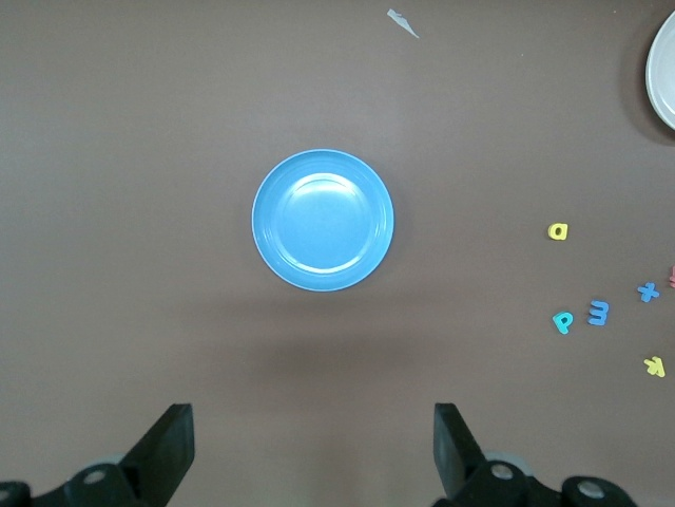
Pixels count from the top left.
wrist camera vertical offset from the gripper axis to the blue plate seen at (322,205)

up 100 mm

What's the along-axis gap between the gripper tips and the blue plate seen at (322,205)?

428 mm

